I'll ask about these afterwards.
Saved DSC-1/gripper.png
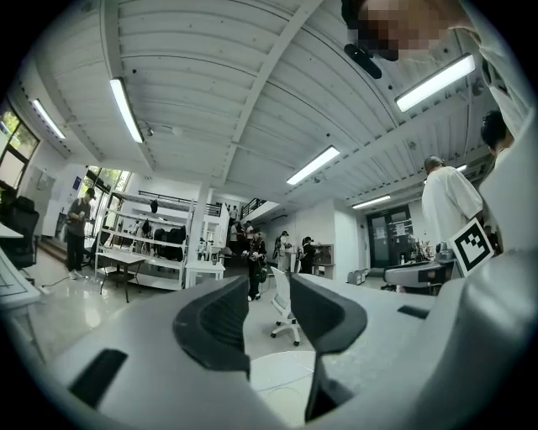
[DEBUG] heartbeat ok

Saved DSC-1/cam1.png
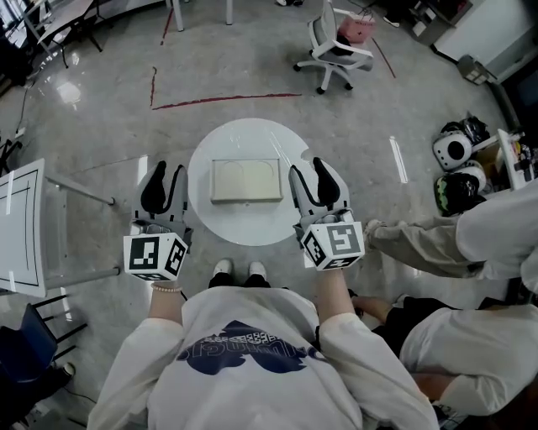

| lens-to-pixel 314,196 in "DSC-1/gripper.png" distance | 4.1 meters. |
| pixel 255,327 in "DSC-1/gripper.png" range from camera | 1.4 meters. |
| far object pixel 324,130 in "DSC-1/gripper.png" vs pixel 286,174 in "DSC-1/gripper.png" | Pixel 286,174 in "DSC-1/gripper.png". |
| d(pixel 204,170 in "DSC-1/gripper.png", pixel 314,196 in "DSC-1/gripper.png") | 3.4 meters. |
